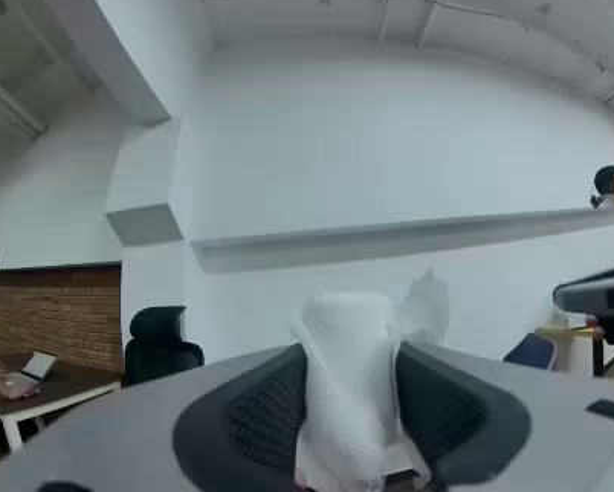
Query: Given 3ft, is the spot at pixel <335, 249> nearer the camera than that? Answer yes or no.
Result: No
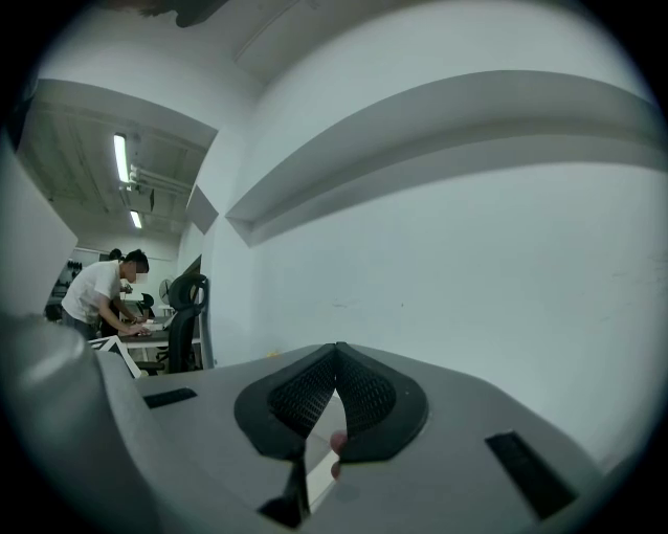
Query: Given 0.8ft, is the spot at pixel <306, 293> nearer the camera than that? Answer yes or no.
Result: No
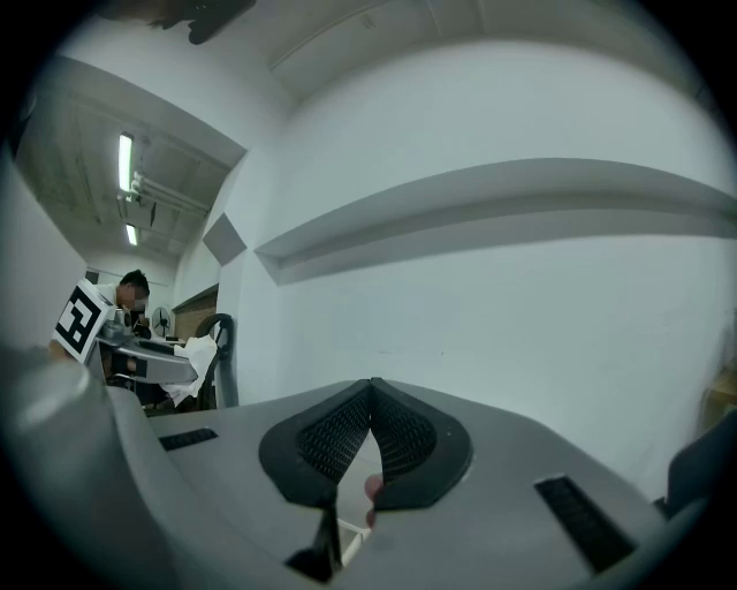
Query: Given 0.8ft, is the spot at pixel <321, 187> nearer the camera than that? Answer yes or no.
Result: No
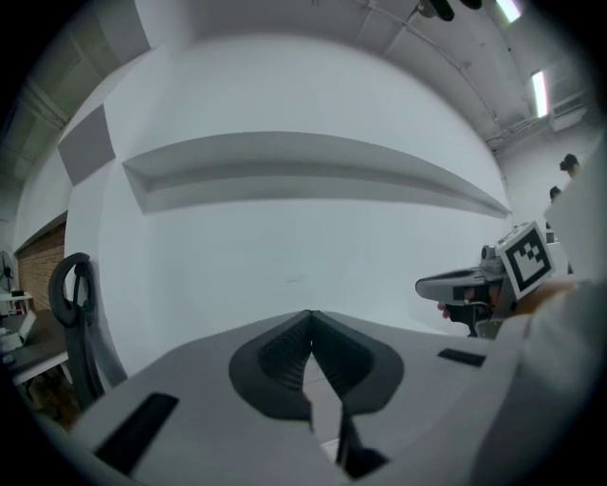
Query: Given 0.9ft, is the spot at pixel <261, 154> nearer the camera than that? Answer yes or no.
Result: No
